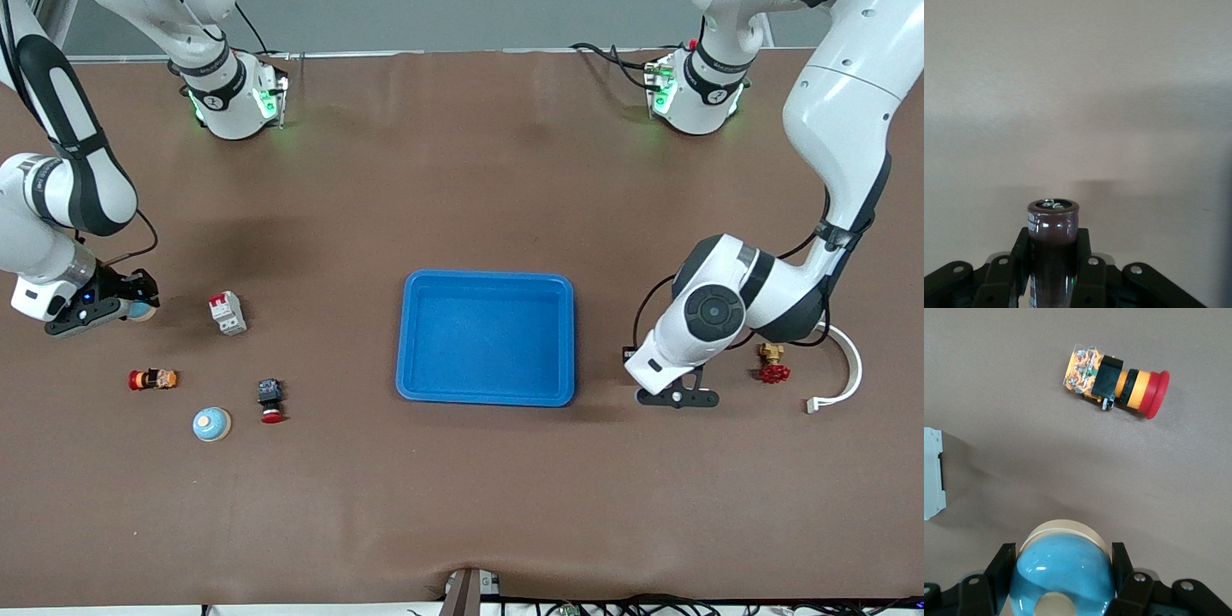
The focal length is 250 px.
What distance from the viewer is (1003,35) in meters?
0.184

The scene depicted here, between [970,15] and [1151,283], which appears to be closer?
[1151,283]

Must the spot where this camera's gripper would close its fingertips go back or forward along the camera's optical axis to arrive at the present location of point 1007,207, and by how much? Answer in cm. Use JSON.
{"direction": "forward", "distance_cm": 4.7}

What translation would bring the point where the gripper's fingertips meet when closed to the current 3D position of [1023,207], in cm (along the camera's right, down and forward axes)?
(-3.1, -1.9, 4.6)

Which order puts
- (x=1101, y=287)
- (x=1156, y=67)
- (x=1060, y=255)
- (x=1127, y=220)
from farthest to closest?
(x=1127, y=220) > (x=1156, y=67) > (x=1060, y=255) > (x=1101, y=287)

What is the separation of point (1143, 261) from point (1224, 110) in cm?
13.6

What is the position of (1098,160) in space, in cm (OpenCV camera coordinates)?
(1.6, 0.5, 19.7)

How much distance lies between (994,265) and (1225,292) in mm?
200

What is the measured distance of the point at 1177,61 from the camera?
0.587ft

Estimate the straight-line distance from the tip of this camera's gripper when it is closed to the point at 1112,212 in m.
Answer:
0.063

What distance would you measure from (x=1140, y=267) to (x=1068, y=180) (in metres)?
0.102

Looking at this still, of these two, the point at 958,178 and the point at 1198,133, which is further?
the point at 958,178

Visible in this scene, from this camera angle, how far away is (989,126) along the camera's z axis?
7.80 inches

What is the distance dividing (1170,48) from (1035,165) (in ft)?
0.435

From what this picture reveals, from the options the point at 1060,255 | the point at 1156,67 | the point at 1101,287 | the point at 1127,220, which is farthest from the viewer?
the point at 1127,220

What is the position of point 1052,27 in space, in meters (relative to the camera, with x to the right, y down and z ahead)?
(-0.019, -0.092, 0.181)

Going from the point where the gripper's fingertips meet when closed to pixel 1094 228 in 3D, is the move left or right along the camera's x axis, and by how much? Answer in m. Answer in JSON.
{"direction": "right", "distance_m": 0.029}

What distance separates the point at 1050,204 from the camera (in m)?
0.148

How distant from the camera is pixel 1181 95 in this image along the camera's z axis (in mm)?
183

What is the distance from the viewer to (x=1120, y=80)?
0.184 m

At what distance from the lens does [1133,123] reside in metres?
0.189

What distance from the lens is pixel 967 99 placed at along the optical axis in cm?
19.5

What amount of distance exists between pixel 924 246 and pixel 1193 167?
246mm

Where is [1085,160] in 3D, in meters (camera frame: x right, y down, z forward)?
(0.006, 0.005, 0.198)

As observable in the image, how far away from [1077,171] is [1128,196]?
4.6cm

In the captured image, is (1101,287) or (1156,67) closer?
(1101,287)

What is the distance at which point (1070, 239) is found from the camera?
0.137 metres
